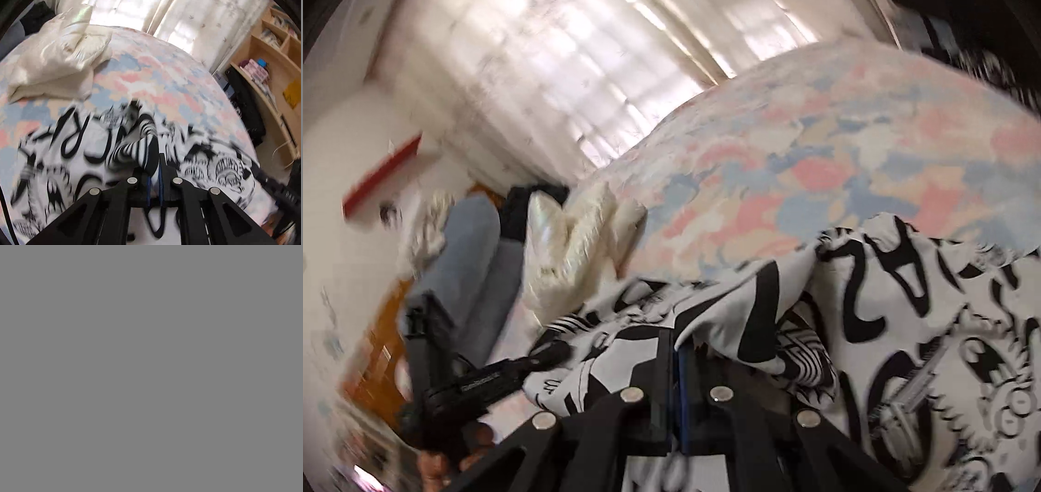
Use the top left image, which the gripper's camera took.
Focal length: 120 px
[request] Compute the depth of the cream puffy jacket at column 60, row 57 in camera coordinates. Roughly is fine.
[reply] The depth of the cream puffy jacket at column 60, row 57 is 16cm.
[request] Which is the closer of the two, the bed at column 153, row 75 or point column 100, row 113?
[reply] Of the bed at column 153, row 75 and point column 100, row 113, the one in front from the camera's view is point column 100, row 113.
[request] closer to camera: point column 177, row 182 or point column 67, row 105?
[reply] Weighing point column 177, row 182 against point column 67, row 105 for camera distance, the nearer is point column 177, row 182.
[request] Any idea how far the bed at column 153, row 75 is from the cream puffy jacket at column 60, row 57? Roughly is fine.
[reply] The straight-line distance between the bed at column 153, row 75 and the cream puffy jacket at column 60, row 57 is 37cm.
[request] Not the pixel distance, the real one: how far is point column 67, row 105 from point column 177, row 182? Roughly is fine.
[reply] The distance of point column 67, row 105 from point column 177, row 182 is about 29cm.
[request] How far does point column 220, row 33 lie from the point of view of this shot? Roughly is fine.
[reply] The distance between the lens and point column 220, row 33 is 79cm.
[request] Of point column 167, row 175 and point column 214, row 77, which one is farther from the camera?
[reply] Of point column 214, row 77 and point column 167, row 175, the more distant from the viewpoint is point column 214, row 77.
